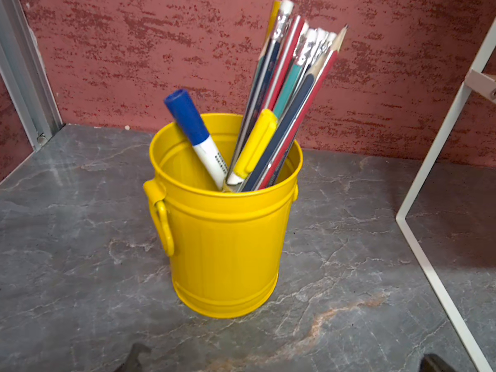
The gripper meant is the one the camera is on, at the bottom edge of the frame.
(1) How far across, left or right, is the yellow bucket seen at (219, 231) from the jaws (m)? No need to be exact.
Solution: left by 0.04 m
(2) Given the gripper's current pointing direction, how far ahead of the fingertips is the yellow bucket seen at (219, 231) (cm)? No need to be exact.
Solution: 7 cm
